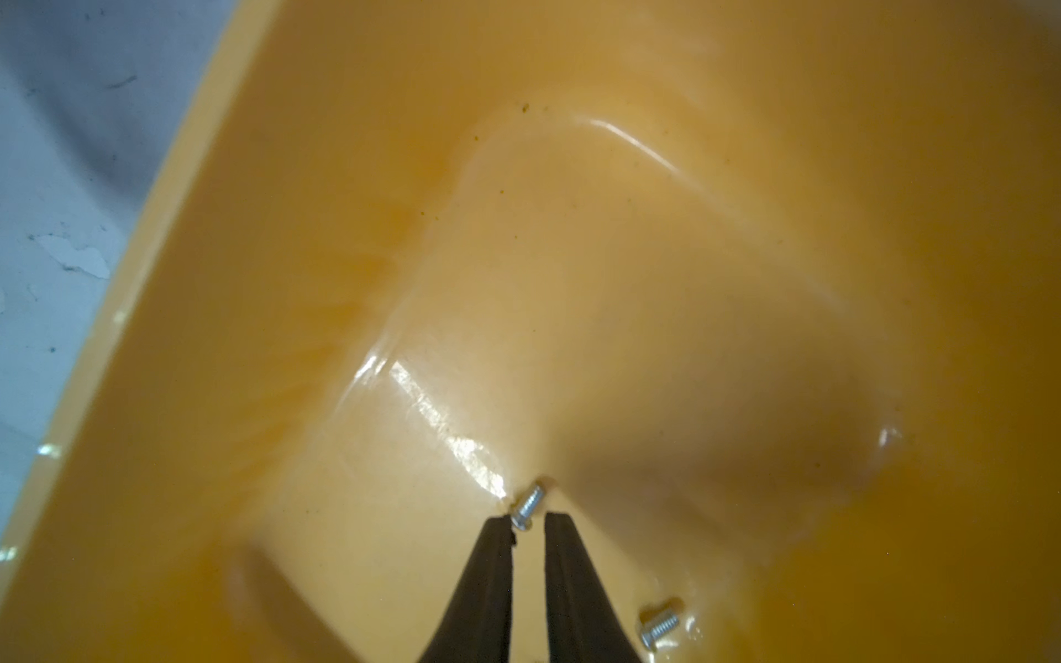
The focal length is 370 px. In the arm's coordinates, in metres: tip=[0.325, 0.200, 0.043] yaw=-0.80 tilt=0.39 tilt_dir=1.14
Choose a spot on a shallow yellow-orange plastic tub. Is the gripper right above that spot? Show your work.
Shallow yellow-orange plastic tub: pixel (657, 254)
Going straight down, the gripper lands at: (539, 479)
Gap right in the picture ≈ 0.034 m
Gap up in the picture ≈ 0.068 m
Picture right, in the arm's axes = (cos(yaw), sin(yaw)) = (cos(-0.80), sin(-0.80)) = (0.697, -0.717)
Picture up, in the arm's axes = (-sin(yaw), cos(yaw)) = (0.717, 0.697)
Move = gap right × picture right + gap up × picture up = 0.034 × (0.697, -0.717) + 0.068 × (0.717, 0.697) = (0.072, 0.023) m
Target = tip + move = (0.325, 0.200) + (0.072, 0.023) = (0.397, 0.223) m
Length of the move = √(0.072² + 0.023²) = 0.076 m
Lined up (within 0.02 m)? 0.076 ≥ 0.02, so no
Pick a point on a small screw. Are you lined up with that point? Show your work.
Small screw: pixel (528, 503)
Going straight down, the gripper lands at: (539, 479)
Gap right in the picture ≈ -0.003 m
Gap up in the picture ≈ -0.006 m
Picture right, in the arm's axes = (cos(yaw), sin(yaw)) = (cos(-0.80), sin(-0.80)) = (0.697, -0.717)
Picture up, in the arm's axes = (-sin(yaw), cos(yaw)) = (0.717, 0.697)
Move = gap right × picture right + gap up × picture up = -0.003 × (0.697, -0.717) + (-0.006) × (0.717, 0.697) = (-0.006, -0.002) m
Target = tip + move = (0.325, 0.200) + (-0.006, -0.002) = (0.319, 0.198) m
Length of the move = √((-0.006)² + (-0.002)²) = 0.006 m
Lined up (within 0.02 m)? 0.006 < 0.02, so yes
